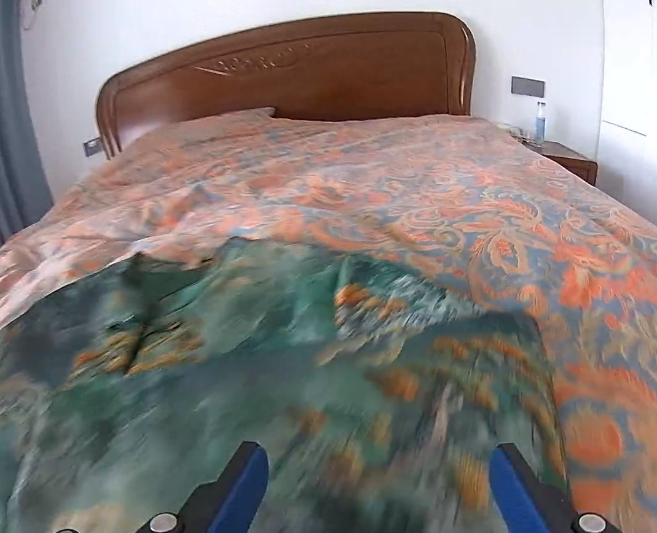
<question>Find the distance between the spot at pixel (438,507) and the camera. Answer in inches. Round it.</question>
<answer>About 5in</answer>
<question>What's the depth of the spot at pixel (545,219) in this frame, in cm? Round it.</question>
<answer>About 43cm</answer>
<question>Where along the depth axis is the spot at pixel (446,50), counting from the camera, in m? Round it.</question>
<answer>About 1.42m</answer>
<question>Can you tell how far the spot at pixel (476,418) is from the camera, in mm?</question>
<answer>About 174mm</answer>
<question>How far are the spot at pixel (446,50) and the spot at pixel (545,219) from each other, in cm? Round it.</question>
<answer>About 136cm</answer>
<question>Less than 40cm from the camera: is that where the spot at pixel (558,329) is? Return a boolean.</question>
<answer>True</answer>
